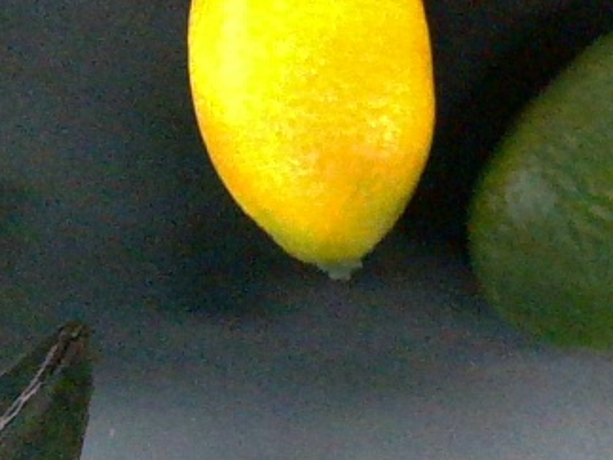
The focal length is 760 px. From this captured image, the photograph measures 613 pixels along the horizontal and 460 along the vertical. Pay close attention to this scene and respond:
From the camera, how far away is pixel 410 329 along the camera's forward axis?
20.0cm

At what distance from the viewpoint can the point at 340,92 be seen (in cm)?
14.9

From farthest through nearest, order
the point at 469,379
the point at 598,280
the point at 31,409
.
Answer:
the point at 469,379, the point at 598,280, the point at 31,409

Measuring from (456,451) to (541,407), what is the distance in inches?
0.97

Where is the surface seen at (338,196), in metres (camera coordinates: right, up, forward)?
(0.007, 0.007, 0.153)

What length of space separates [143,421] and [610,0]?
0.167 m

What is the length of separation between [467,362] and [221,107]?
0.094 m

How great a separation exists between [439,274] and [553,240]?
52mm

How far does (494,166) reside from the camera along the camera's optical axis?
16.6cm

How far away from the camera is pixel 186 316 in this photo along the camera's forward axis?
0.209 meters

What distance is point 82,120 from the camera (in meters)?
0.215

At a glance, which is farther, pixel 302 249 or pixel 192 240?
pixel 192 240

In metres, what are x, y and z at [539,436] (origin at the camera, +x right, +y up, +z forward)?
(0.059, -0.052, 0.193)

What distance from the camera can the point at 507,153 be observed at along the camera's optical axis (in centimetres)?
16.3

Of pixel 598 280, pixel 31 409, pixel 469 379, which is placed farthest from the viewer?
pixel 469 379

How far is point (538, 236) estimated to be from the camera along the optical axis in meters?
0.151

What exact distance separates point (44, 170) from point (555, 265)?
143mm

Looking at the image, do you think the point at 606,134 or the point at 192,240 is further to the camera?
the point at 192,240

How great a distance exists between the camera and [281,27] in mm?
150

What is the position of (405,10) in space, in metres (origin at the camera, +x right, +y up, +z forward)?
(0.021, 0.047, 0.157)

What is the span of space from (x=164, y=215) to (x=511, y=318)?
9.9cm

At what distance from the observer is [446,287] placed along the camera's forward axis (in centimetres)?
19.8

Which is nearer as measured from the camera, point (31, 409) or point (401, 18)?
point (31, 409)
